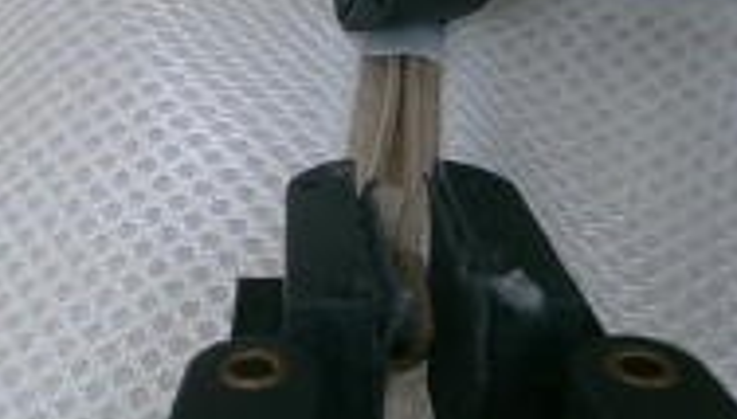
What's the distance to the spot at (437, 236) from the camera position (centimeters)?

9.0 centimeters

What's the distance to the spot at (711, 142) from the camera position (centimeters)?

14.0 centimeters

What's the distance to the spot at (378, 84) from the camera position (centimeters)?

14.6 centimeters

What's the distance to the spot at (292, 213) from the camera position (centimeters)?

8.6 centimeters

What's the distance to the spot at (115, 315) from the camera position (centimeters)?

13.2 centimeters

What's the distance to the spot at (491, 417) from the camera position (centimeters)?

7.4 centimeters

